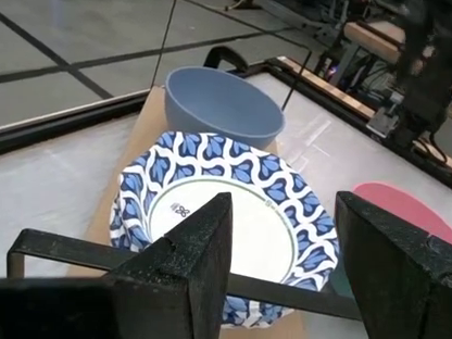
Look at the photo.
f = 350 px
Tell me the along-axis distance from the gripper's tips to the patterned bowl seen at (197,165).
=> Approx. 22.1cm
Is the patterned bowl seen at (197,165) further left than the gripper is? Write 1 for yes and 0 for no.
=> 1
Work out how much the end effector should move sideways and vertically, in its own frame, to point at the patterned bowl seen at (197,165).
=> Left: 6.5cm, down: 7.9cm
